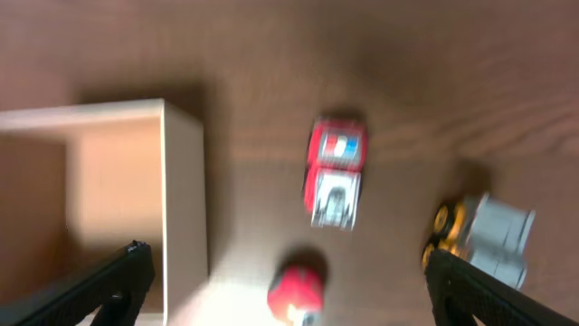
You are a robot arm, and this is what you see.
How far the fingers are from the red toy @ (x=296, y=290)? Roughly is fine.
21 cm
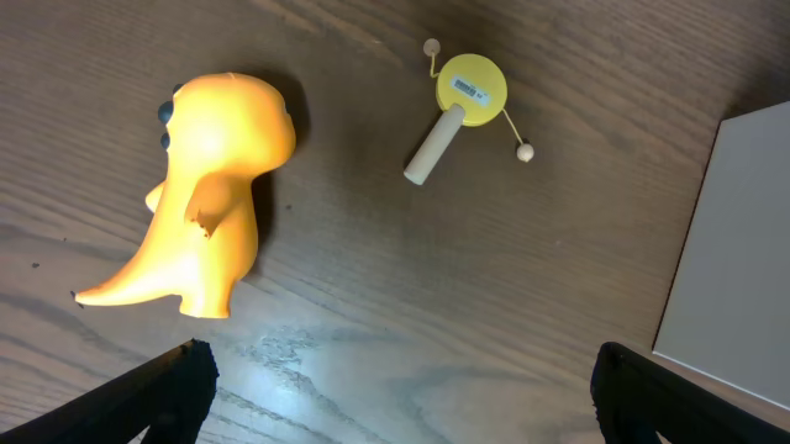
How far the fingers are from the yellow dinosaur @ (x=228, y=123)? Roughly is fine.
17 cm
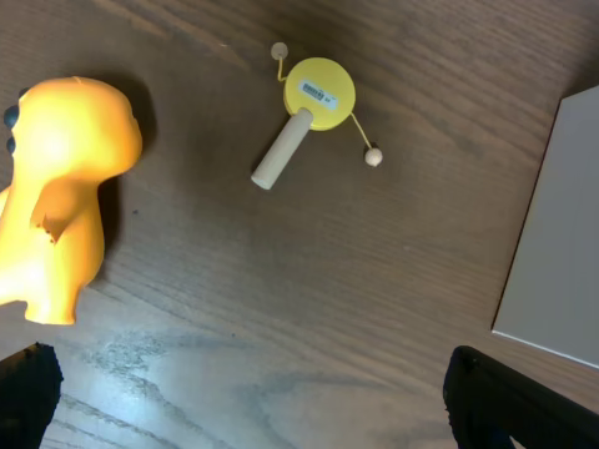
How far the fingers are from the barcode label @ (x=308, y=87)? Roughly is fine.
22 cm
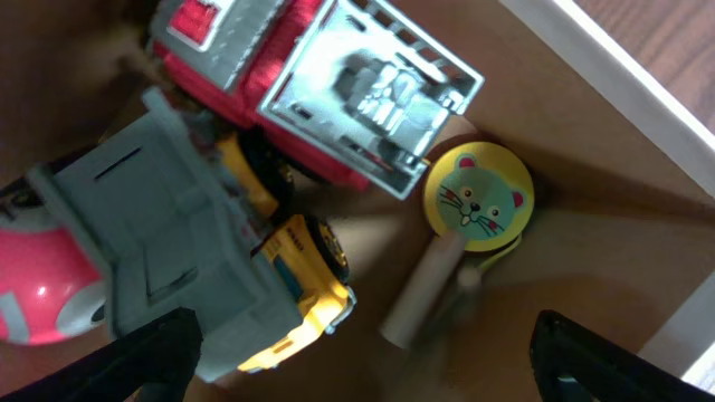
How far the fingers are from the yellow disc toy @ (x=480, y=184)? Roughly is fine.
10 cm
